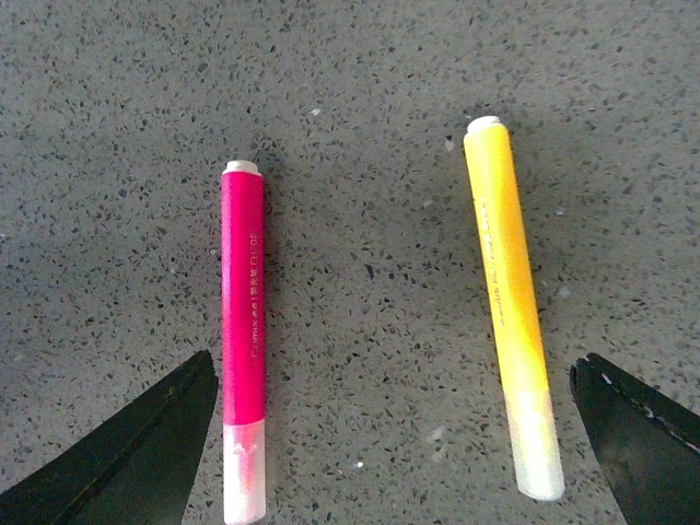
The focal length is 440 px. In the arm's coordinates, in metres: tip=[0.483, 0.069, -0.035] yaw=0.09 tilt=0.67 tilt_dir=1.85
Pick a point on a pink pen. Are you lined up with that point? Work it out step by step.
Pink pen: pixel (242, 179)
Spot straight below the gripper: (395, 349)
Gap right in the image ≈ -0.056 m
Gap up in the image ≈ 0.061 m
Image right, in the arm's axes = (cos(yaw), sin(yaw)) = (cos(0.09), sin(0.09)) = (0.996, 0.090)
Image up, in the arm's axes = (-sin(yaw), cos(yaw)) = (-0.090, 0.996)
Move = gap right × image right + gap up × image up = -0.056 × (0.996, 0.090) + 0.061 × (-0.090, 0.996) = (-0.061, 0.056) m
Goal = tip + move = (0.483, 0.069) + (-0.061, 0.056) = (0.422, 0.125) m
Distance to move = √((-0.061)² + 0.056²) = 0.083 m
Lined up (within 0.02 m)? 0.083 ≥ 0.02, so no
